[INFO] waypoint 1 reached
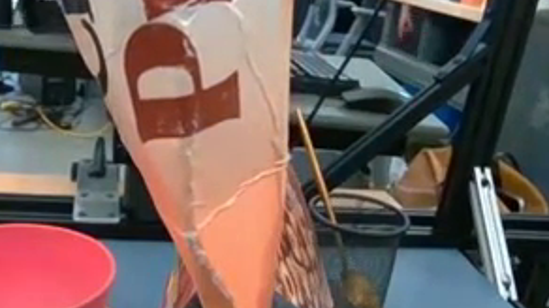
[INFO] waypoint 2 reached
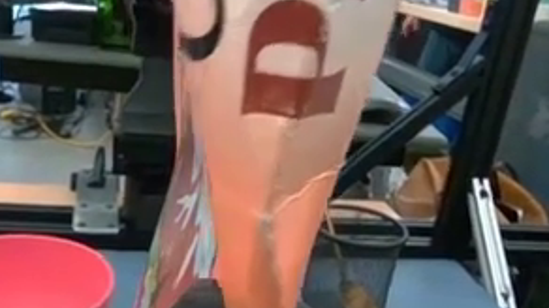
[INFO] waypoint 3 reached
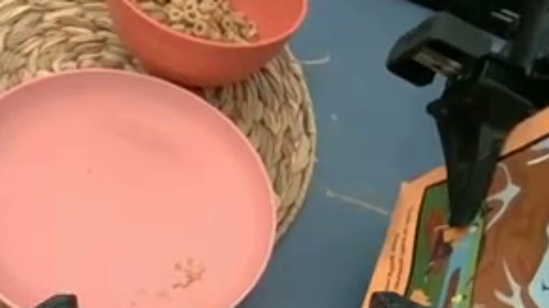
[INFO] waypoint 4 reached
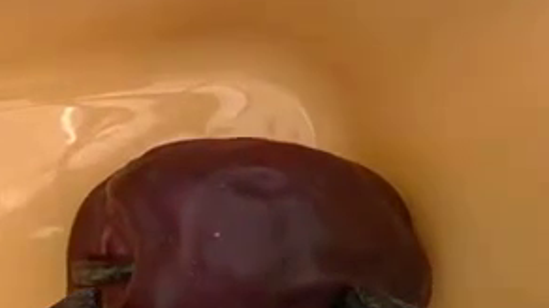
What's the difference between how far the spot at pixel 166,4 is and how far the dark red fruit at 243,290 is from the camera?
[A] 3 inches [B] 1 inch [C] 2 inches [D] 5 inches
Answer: B
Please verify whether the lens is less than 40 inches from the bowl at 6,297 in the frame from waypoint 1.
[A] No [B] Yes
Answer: B
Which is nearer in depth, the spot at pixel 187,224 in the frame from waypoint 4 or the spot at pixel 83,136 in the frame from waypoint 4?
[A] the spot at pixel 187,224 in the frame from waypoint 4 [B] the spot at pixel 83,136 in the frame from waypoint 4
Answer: A
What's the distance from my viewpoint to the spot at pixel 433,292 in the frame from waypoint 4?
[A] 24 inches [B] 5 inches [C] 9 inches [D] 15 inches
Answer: B
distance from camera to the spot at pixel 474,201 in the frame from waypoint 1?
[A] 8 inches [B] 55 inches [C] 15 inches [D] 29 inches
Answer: D
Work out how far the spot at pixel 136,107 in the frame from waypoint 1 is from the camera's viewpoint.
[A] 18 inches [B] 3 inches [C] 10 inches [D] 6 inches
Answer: B
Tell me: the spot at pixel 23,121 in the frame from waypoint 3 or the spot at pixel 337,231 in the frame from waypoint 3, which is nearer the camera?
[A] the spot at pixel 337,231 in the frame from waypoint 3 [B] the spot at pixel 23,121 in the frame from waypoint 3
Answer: B
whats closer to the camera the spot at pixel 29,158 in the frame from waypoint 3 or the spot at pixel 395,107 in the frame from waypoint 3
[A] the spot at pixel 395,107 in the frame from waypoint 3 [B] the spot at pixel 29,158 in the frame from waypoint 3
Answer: B
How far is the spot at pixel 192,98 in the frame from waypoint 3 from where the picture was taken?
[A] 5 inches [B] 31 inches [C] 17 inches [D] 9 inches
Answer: C
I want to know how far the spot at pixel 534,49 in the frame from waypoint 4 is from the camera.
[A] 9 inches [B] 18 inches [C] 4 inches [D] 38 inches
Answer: C
